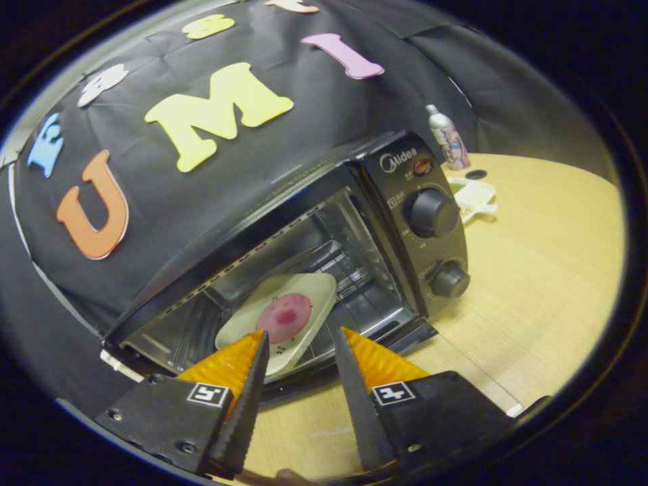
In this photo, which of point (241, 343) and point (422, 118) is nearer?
point (241, 343)

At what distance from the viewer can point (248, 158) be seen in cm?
46.6

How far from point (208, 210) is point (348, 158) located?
0.441m

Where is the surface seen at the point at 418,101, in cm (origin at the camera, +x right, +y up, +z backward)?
(34.7, 55.2, -54.1)

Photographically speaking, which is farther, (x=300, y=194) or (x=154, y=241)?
(x=154, y=241)

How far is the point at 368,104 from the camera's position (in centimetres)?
50.4

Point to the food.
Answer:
(284, 318)

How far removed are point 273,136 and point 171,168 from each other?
271mm

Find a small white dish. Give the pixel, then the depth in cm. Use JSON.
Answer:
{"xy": [473, 196], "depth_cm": 32.6}

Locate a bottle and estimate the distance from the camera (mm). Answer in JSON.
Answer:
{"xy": [447, 138], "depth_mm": 397}

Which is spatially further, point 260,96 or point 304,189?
point 260,96

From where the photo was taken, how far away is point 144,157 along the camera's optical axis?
366mm

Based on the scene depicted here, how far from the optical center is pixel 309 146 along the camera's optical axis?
49.9cm

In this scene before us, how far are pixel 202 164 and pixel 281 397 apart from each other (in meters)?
0.546

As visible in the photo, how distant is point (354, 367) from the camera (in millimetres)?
91

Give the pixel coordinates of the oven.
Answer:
(298, 256)

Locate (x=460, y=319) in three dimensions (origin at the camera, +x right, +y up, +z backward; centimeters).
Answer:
(15.2, -9.2, -18.9)

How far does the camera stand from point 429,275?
0.167 m

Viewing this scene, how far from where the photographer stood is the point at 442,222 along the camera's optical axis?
130mm

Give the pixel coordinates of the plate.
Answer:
(314,290)

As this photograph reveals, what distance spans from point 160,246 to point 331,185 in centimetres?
52.3

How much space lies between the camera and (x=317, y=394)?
19.7 cm
